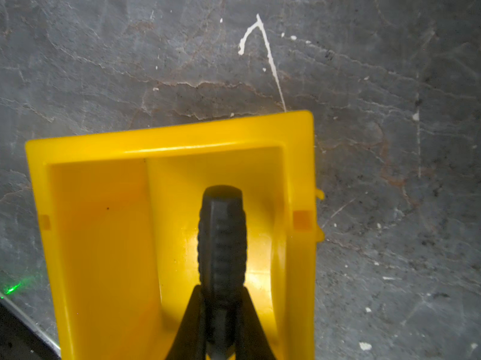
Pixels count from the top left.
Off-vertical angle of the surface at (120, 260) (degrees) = 3
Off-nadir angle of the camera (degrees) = 11
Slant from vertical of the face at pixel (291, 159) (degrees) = 87
